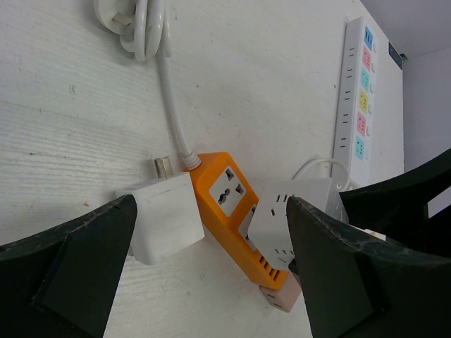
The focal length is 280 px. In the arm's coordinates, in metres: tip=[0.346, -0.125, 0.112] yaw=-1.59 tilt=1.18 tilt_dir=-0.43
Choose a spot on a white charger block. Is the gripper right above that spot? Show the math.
White charger block: pixel (162, 225)
Where the gripper would land: (150, 203)
Gap right in the picture ~ 0.010 m
Gap up in the picture ~ -0.016 m
Picture right, in the arm's axes = (cos(yaw), sin(yaw)) = (cos(-1.59), sin(-1.59)) = (-0.019, -1.000)
Picture up, in the arm's axes = (-sin(yaw), cos(yaw)) = (1.000, -0.019)
Move = gap right * picture right + gap up * picture up = 0.010 * (-0.019, -1.000) + (-0.016) * (1.000, -0.019) = (-0.016, -0.010) m
Target = tip + move = (0.346, -0.125) + (-0.016, -0.010) = (0.330, -0.135) m
Distance to move = sqrt((-0.016)**2 + (-0.010)**2) = 0.019 m
Lined up (within 0.02 m)? 0.019 < 0.02, so yes
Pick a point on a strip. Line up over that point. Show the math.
Strip: pixel (222, 193)
Where the gripper would land: (150, 203)
Gap right in the picture ~ 0.069 m
Gap up in the picture ~ 0.008 m
Picture right, in the arm's axes = (cos(yaw), sin(yaw)) = (cos(-1.59), sin(-1.59)) = (-0.019, -1.000)
Picture up, in the arm's axes = (-sin(yaw), cos(yaw)) = (1.000, -0.019)
Move = gap right * picture right + gap up * picture up = 0.069 * (-0.019, -1.000) + 0.008 * (1.000, -0.019) = (0.007, -0.069) m
Target = tip + move = (0.346, -0.125) + (0.007, -0.069) = (0.353, -0.194) m
Distance to move = sqrt(0.007**2 + (-0.069)**2) = 0.069 m
Lined up already (within 0.02 m)? 0.069 >= 0.02, so no
